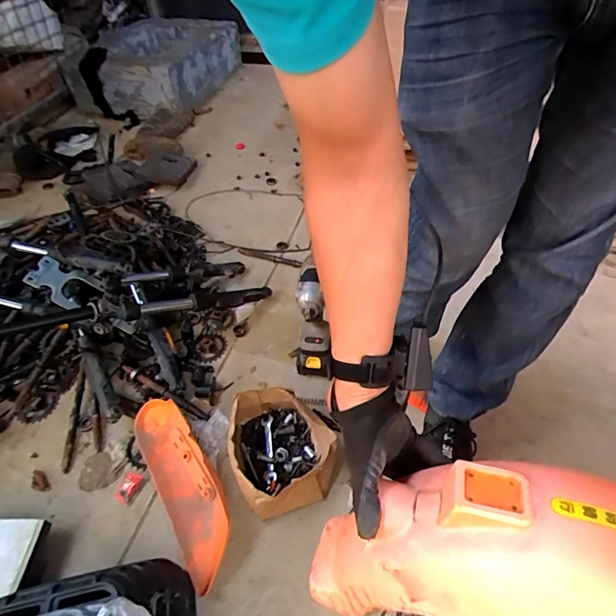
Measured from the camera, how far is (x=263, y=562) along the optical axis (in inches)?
26.97

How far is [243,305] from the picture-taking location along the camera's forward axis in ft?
3.467

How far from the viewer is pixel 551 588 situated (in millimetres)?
323

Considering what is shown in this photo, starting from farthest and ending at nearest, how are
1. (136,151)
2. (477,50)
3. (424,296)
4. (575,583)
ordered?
(136,151)
(424,296)
(477,50)
(575,583)

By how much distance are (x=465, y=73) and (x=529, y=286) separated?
298 mm

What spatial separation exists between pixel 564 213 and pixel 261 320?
27.70 inches

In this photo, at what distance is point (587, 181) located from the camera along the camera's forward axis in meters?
0.455

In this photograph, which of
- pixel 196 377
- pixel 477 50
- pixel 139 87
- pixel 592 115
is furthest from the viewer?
pixel 139 87

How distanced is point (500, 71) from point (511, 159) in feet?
0.289

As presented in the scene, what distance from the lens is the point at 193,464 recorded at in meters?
0.763

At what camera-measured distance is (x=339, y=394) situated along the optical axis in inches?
16.47

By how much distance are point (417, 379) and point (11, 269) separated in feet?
3.552

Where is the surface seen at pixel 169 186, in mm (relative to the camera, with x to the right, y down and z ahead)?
(-489, -431, 1459)

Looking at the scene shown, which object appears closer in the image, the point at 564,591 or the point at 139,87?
the point at 564,591

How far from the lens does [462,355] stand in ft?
2.268

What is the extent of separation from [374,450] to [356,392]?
5.9 centimetres

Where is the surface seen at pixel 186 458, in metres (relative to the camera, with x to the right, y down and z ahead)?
(-0.228, 0.283, 0.772)

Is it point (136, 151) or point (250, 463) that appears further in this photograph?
point (136, 151)

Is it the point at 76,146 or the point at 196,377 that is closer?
the point at 196,377

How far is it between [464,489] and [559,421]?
1.924 ft

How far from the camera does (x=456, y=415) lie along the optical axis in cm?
70.2

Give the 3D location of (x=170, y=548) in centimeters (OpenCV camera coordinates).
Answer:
(-23.3, 41.0, 70.2)

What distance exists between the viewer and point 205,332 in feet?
3.322
